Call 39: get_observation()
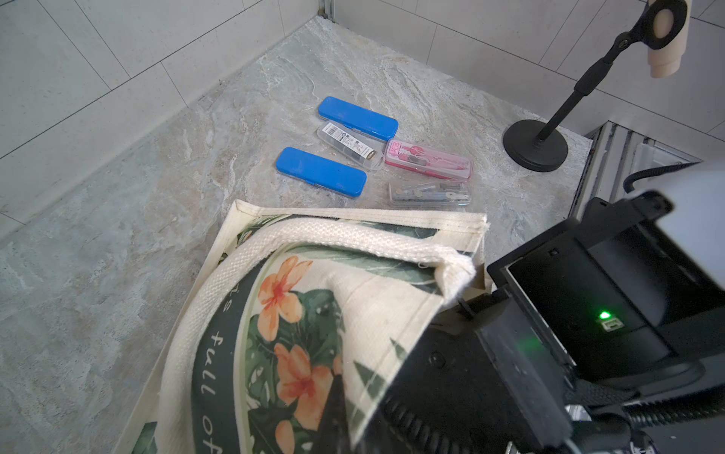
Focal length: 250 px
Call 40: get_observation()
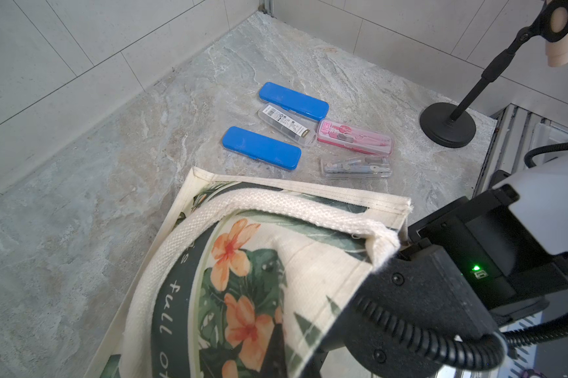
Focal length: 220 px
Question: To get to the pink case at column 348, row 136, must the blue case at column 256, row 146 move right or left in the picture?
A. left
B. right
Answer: B. right

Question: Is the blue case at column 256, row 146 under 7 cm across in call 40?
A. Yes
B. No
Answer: A. Yes

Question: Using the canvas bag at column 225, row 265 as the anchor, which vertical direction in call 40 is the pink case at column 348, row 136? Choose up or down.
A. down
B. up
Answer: B. up

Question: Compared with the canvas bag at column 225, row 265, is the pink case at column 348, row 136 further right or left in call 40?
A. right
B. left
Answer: A. right

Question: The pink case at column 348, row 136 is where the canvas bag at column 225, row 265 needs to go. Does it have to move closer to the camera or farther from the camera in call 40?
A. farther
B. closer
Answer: A. farther

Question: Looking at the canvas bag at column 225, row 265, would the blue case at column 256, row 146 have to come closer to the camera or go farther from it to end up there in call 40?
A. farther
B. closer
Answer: B. closer

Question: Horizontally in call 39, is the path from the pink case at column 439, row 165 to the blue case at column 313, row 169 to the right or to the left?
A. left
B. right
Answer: A. left

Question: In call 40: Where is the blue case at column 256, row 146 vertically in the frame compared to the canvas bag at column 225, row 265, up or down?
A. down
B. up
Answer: B. up

